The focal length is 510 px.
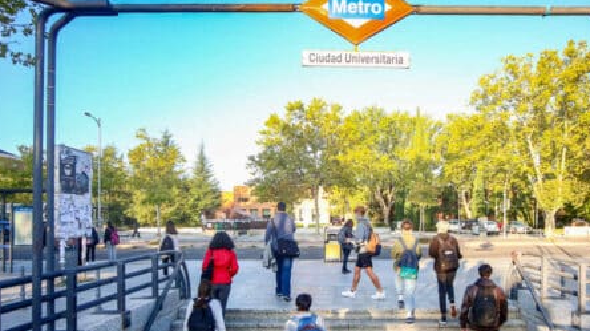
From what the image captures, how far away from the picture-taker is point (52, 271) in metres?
6.37

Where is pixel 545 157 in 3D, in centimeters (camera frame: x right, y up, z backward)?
(2058, 67, -4051)

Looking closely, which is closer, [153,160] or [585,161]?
[585,161]

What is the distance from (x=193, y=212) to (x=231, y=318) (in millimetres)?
52336

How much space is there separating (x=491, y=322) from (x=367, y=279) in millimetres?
7435

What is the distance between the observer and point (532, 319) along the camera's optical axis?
816cm

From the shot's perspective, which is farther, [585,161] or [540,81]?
[585,161]

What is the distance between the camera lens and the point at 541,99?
37.9 metres

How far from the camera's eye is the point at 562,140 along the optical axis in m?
37.6

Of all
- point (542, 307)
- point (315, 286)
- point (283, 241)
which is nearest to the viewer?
point (542, 307)

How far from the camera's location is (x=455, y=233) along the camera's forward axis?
48.0 m

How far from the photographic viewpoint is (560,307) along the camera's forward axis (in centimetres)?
762

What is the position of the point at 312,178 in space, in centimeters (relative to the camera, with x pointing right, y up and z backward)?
(151, -108, -4175)

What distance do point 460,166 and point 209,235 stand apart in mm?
23043

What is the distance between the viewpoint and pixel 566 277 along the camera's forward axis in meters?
8.03

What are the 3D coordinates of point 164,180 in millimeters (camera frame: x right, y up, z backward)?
(-11123, -1256, -45198)

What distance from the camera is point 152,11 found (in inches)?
241

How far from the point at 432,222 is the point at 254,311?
5264 cm

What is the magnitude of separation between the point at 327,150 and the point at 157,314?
34.3m

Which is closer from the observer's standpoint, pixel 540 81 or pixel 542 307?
pixel 542 307

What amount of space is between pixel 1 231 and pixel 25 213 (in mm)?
1255

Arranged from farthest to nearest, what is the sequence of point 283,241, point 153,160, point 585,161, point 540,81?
1. point 153,160
2. point 585,161
3. point 540,81
4. point 283,241

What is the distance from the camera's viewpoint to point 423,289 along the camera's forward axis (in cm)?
1206
